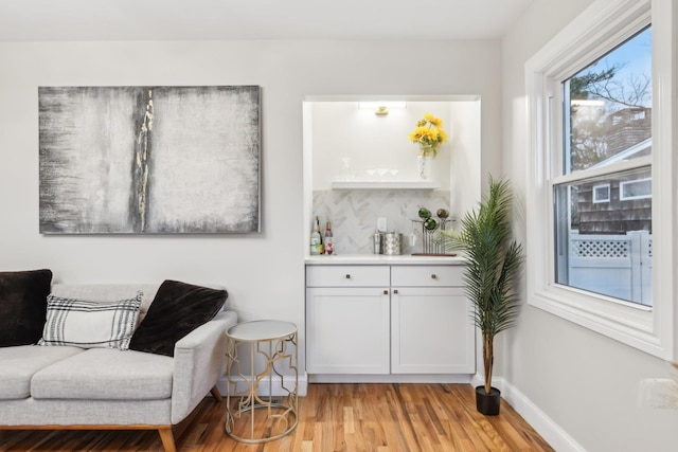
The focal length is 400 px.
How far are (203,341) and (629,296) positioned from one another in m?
2.01

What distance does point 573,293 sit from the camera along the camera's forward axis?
2055 mm

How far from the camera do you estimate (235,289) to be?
2816 millimetres

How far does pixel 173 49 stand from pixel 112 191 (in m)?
1.08

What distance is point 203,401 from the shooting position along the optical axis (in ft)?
8.90

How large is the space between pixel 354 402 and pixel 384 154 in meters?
2.05

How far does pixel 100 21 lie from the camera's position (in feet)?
8.33

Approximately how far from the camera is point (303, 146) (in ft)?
9.35

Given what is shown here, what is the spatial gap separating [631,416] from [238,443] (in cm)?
184

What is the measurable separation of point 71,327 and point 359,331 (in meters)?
1.83

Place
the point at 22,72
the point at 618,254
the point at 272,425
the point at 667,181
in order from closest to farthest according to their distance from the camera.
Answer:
the point at 667,181, the point at 618,254, the point at 272,425, the point at 22,72

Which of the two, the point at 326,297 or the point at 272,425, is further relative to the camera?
the point at 326,297

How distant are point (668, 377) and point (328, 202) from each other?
257 cm

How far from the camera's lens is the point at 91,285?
2693 mm

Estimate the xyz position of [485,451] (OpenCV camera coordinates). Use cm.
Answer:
(76, 117, 207)

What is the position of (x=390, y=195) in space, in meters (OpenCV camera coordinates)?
(0.45, -0.27, 3.50)

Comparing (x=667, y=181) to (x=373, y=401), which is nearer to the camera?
(x=667, y=181)

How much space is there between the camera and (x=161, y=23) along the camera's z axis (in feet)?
8.41

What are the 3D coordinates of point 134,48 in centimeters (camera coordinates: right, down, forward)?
(-144, -125, 280)

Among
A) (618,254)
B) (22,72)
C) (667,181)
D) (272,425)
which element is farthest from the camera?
(22,72)

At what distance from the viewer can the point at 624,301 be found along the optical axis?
1.71 meters

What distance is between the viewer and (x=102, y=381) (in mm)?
1981
